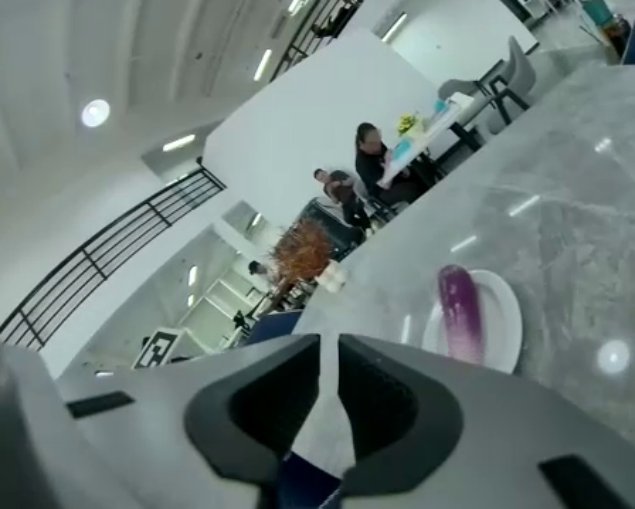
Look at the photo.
Question: the depth at pixel (338,227)? In meters, please. Number only.
Answer: 3.57

Question: is the camera less than 5.6 m away from pixel (335,220)
Answer: yes

Question: Depth reading at pixel (292,77)? In meters, please. Number only.
Answer: 2.61

